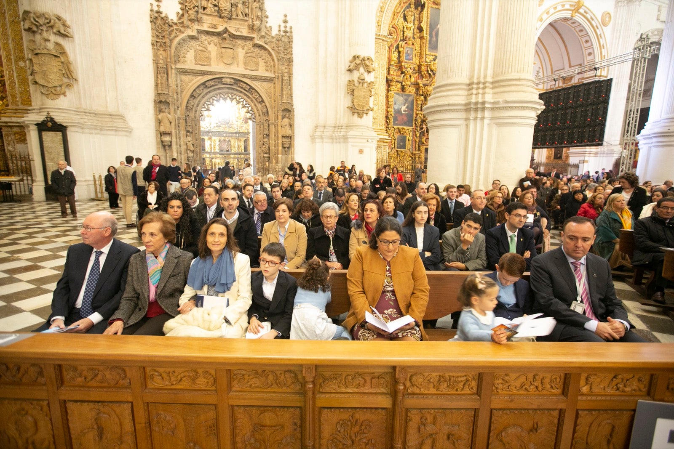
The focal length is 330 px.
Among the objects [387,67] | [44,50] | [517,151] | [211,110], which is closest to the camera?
[517,151]

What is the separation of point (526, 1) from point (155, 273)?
878cm

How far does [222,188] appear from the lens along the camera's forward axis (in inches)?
339

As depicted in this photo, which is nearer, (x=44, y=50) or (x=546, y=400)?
(x=546, y=400)

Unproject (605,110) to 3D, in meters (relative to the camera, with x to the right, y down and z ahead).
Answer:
(12.70, -5.39, 15.48)

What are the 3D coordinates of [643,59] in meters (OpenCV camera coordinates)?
(13.50, -7.28, 14.45)

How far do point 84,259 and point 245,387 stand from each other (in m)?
1.85

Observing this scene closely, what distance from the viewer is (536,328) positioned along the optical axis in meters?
1.90

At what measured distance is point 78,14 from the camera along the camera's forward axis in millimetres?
11508

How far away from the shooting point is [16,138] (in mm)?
12445

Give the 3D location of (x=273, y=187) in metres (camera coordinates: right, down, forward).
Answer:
(-1.39, -0.80, 7.14)

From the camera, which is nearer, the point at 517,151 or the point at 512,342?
the point at 512,342

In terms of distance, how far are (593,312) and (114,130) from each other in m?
15.2

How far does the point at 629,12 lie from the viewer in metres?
17.1

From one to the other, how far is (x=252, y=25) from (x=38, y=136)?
9183 millimetres

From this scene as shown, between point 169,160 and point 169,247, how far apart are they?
42.2 ft

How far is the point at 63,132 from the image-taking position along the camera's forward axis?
36.9ft

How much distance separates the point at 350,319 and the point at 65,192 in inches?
397

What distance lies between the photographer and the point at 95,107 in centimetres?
1224

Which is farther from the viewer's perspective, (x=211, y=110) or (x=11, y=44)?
(x=211, y=110)

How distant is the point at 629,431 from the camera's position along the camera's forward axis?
169 centimetres

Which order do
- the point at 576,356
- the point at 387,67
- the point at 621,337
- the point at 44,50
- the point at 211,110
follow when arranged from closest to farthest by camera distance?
the point at 576,356, the point at 621,337, the point at 44,50, the point at 387,67, the point at 211,110

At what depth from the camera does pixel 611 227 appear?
533cm
